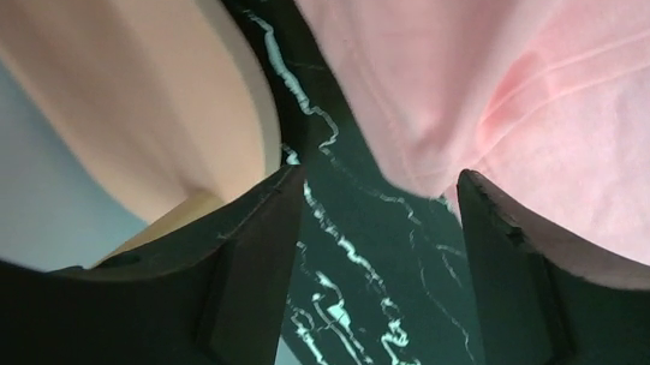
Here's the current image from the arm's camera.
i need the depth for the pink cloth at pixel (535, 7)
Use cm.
18.0
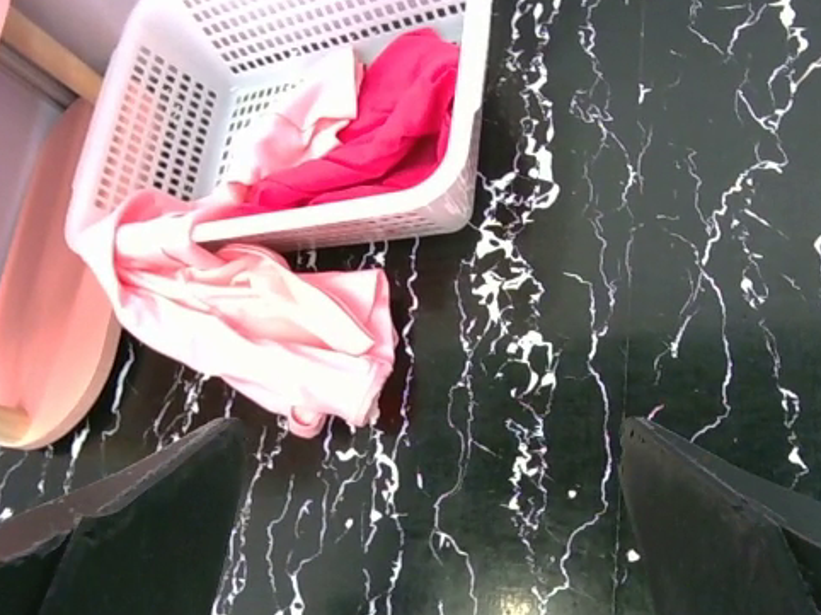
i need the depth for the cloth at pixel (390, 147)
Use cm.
44.3
